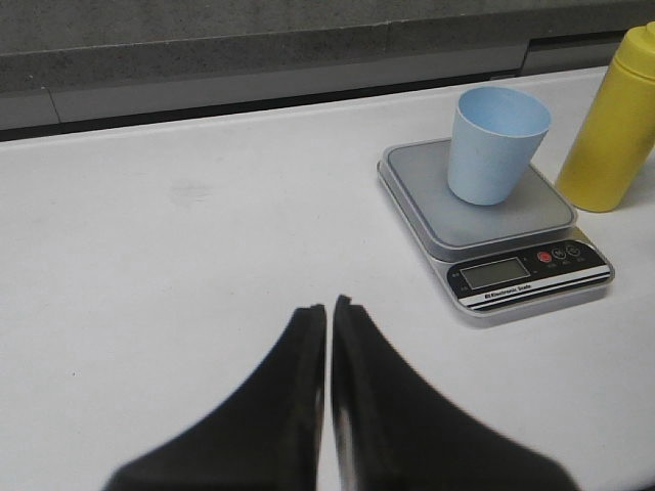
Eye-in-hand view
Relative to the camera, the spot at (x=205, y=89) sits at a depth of 578 millimeters.
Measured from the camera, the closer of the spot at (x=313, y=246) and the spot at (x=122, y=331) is the spot at (x=122, y=331).
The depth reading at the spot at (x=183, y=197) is 494 millimeters.
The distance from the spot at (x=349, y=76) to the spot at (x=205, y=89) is 177 millimeters.
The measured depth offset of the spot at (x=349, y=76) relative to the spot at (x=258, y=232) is 161 millimeters.
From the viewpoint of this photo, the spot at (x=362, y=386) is 82 millimeters away.
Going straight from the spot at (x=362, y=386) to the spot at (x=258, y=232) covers 389 millimeters.
